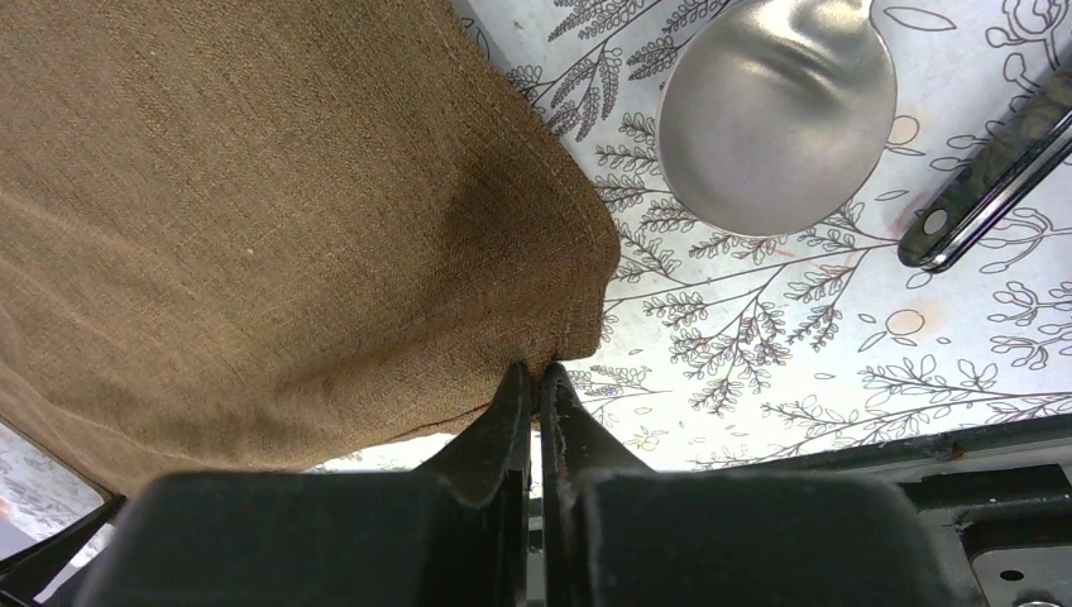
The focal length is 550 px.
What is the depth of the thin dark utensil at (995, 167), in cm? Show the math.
Actual size ≈ 1.4 cm
Opposite edges: (978, 151), (1025, 195)
Size in the image = √((1025 - 978)² + (195 - 151)²) = 64 px
Distance = focal length · actual size / size in the image = 550 · 1.4 / 64 = 12.0 cm
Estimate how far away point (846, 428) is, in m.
0.177
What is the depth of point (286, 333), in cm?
23.3
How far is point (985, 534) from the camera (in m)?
0.180
